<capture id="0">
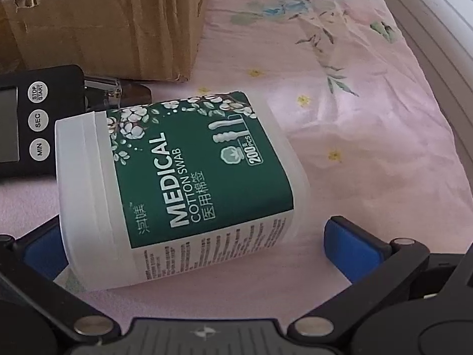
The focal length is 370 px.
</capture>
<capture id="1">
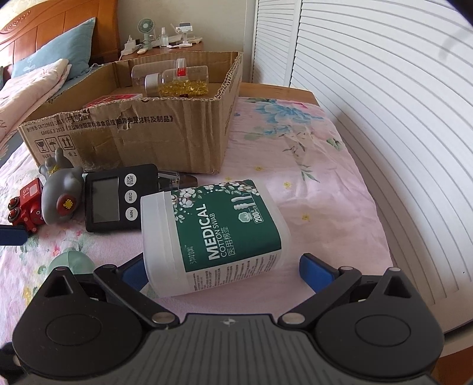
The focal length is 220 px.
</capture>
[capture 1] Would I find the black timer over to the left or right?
Left
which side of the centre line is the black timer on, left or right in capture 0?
Left
